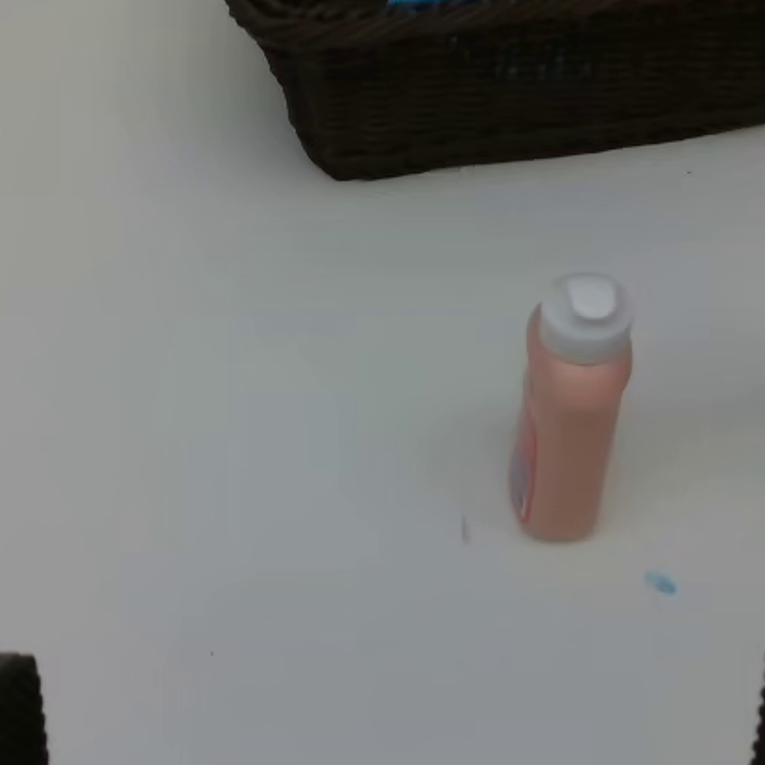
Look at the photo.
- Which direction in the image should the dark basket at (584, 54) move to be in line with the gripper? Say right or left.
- Left
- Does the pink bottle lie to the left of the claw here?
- Nope
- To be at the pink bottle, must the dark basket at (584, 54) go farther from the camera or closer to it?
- Closer
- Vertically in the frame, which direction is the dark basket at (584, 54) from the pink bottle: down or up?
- Up
